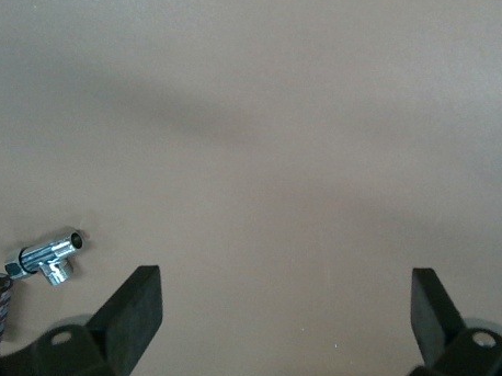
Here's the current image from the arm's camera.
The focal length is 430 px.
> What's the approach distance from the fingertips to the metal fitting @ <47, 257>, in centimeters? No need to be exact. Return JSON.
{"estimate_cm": 18}
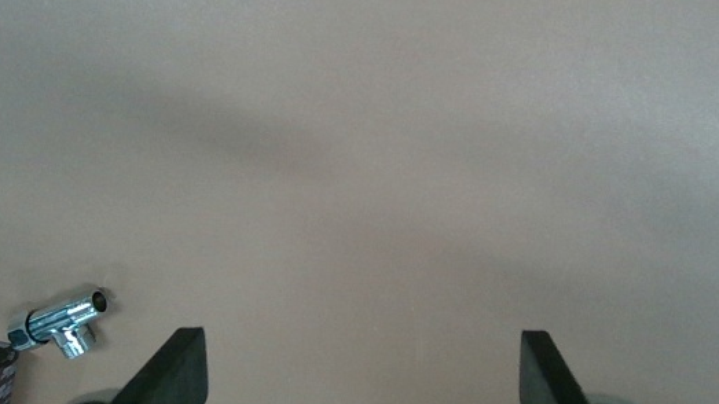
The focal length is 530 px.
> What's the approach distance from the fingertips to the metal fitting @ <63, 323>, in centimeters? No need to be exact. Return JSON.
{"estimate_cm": 17}
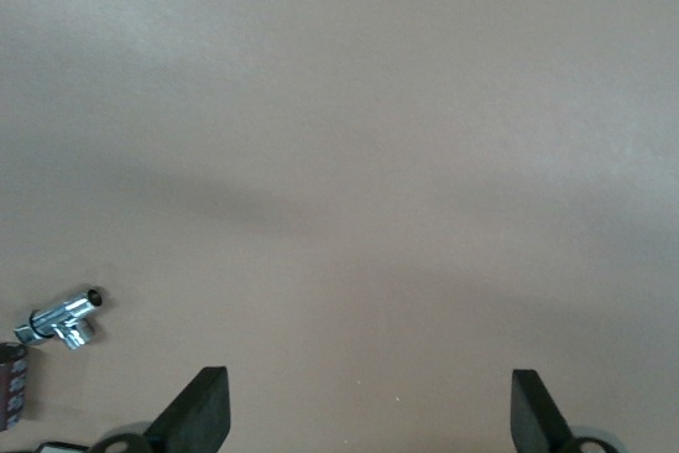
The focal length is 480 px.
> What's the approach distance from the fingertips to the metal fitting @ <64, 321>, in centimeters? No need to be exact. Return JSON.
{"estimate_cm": 19}
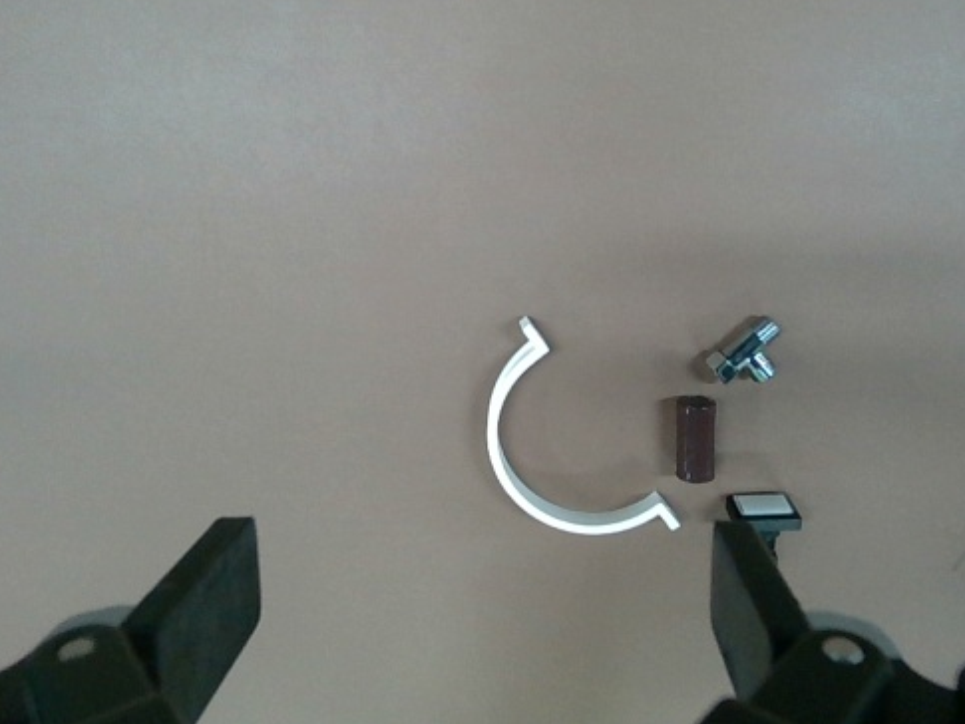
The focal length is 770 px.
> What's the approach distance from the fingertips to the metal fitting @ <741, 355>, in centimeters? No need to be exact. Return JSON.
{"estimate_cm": 41}
